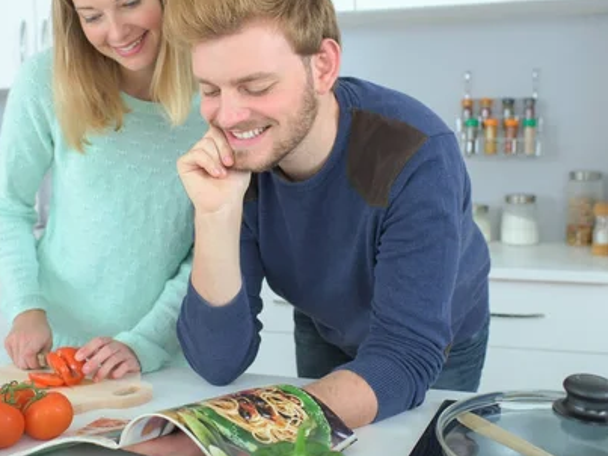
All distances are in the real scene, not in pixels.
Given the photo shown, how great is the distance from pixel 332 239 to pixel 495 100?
1.92m

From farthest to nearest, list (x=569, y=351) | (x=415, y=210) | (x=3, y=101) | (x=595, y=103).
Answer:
(x=3, y=101) > (x=595, y=103) > (x=569, y=351) > (x=415, y=210)

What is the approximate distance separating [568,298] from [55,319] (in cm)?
150

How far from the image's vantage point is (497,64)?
9.87 ft

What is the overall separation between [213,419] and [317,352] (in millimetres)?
696

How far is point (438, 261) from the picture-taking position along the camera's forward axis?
113 cm

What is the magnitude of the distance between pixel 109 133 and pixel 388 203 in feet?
1.94

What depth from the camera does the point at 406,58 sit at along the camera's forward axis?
10.2 feet

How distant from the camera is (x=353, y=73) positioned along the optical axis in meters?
3.15

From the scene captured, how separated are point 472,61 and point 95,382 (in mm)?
2148

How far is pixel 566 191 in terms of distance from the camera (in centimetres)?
299

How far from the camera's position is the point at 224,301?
122 cm

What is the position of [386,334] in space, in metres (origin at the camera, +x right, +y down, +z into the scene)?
(0.11, 0.14, 1.13)

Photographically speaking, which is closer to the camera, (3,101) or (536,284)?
(536,284)

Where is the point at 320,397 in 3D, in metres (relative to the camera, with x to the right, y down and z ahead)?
(0.02, 0.21, 1.06)

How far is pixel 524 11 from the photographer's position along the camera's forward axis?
2.85m

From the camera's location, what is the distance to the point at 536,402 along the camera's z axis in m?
0.90

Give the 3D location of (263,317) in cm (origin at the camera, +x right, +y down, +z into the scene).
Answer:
(-14, 30, 283)

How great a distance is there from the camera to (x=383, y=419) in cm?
111

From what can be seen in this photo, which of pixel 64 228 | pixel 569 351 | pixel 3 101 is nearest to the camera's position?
pixel 64 228

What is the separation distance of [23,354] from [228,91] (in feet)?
1.90

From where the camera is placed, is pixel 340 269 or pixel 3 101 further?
pixel 3 101

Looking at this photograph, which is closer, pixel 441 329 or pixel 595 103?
pixel 441 329
